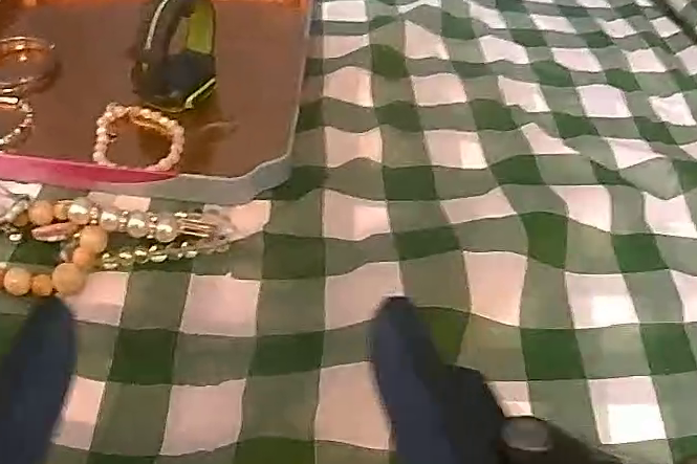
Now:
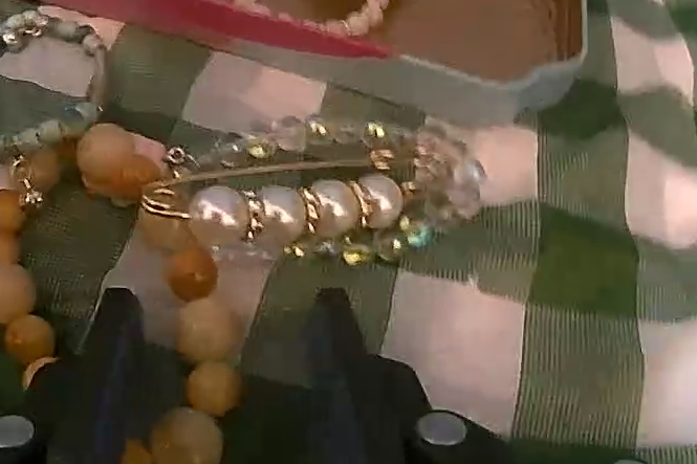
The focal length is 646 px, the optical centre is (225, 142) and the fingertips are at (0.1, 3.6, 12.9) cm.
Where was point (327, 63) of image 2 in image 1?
[150, 187]
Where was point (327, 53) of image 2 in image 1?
[149, 182]
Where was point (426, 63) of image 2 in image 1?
[198, 176]
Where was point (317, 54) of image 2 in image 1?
[144, 183]
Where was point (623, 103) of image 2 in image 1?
[329, 173]
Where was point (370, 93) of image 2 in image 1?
[174, 198]
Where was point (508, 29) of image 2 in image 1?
[256, 150]
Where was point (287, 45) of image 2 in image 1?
[128, 181]
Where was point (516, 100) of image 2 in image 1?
[251, 186]
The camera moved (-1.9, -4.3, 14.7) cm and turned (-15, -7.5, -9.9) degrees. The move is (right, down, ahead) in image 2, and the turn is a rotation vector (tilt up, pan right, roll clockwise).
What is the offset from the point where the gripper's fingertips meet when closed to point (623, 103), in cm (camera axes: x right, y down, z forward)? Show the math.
In image 1: (329, 173)
Lens distortion: too large to triangulate
Estimated depth ~ 16.3 cm
Right of the camera ~ 11.7 cm
Down from the camera ~ -1.2 cm
From the fingertips = (right, down, depth) - fingertips = (11.7, -1.2, 16.3) - (0.1, 3.6, 12.9) = (11.6, -4.8, 3.4) cm
If I closed now, would that point be between the fingertips? no
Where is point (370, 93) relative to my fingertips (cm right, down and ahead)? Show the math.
In image 1: (174, 198)
Lens distortion: small
Corrected for the turn = (174, 198) rotated by (15, 7.5, 9.9) degrees = (264, 26)
Disparity in x = 264 - 370 = -106 px
Pixels from centre = 264 - 225 = 39 px
Depth = (focal length * move right - pixels from centre * move ahead) / disparity = (646 * (-1.9) - 39 * 14.7) / (-106) = (-1227.4 - 573.3) / (-106) = -1800.7 / (-106) = 17.0 cm
Right of the camera = (x - centre x) * depth / focal length = (370 - 225) * 17.0 / 646 = 3.8 cm
Down from the camera = (y - centre y) * depth / focal length = (93 - 142) * 17.0 / 646 = -1.3 cm
From the fingertips = (right, down, depth) - fingertips = (3.8, -1.3, 17.0) - (0.1, 3.6, 12.9) = (3.7, -4.9, 4.1) cm
If I closed now, would that point be between the fingertips? no
